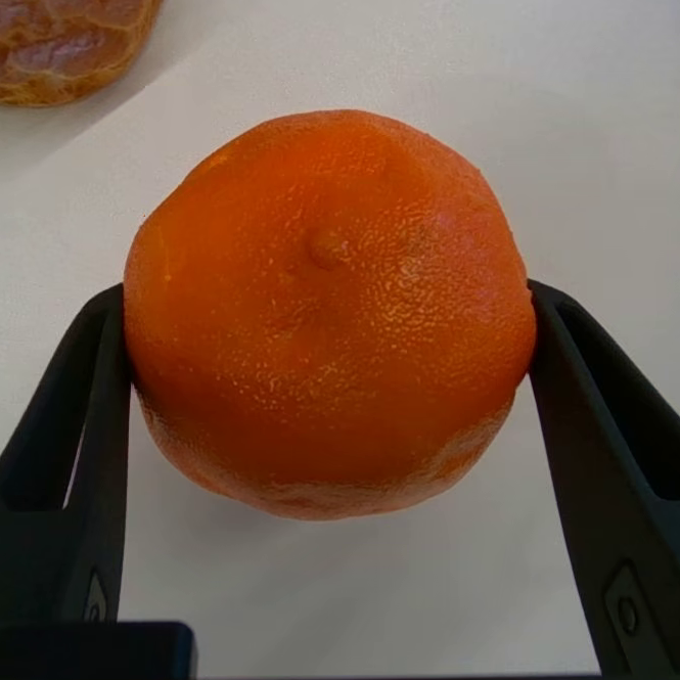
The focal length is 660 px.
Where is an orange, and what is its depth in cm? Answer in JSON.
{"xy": [332, 316], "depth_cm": 8.8}
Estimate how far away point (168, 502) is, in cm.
17.2
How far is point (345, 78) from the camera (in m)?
0.172
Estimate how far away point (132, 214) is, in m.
0.168
